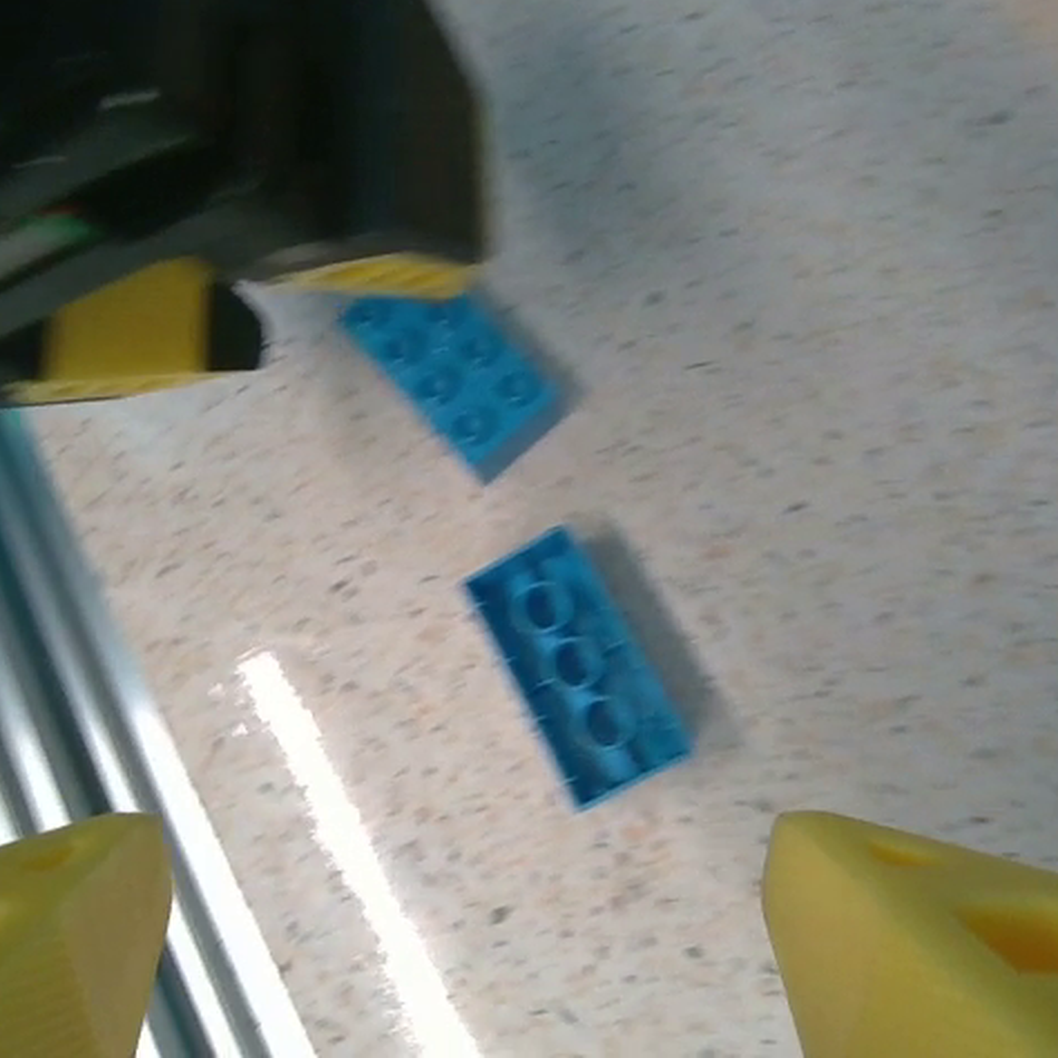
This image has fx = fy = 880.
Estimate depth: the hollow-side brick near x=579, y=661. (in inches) around 8.5 in
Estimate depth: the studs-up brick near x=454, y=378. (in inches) around 9.6 in
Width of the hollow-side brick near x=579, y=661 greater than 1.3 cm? yes
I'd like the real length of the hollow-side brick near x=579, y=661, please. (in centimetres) around 6.3 cm
